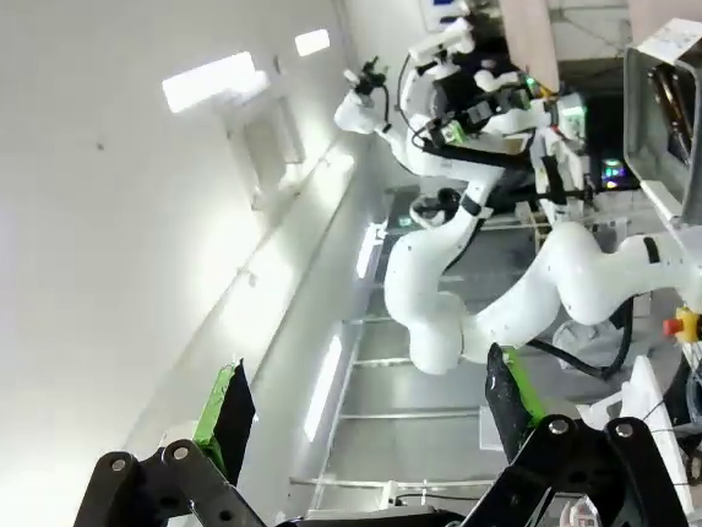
Prompt: Please tell me the depth of the spot at column 332, row 75 as seen from the camera.
Response: About 4.31 m from the camera.

Prompt: How far apart, point to point, are the spot at column 540, row 97 and the spot at column 131, row 60?
Response: About 1.90 m.

Prompt: The spot at column 21, row 103 and the spot at column 540, row 97: which is further from the camera?
Response: The spot at column 540, row 97 is farther.

Prompt: Tell me the distance from the viewpoint to the spot at column 150, row 50.
Response: That's 1.95 m.

Prompt: How much distance separates the camera from the spot at column 131, row 60?
Response: I'd say 1.83 m.

Prompt: How far does the spot at column 641, row 330 sit from the spot at column 561, row 283?
Response: ~2.18 m

Prompt: Could you check if the spot at column 561, row 283 is closer to the camera than 1 m?
Response: yes

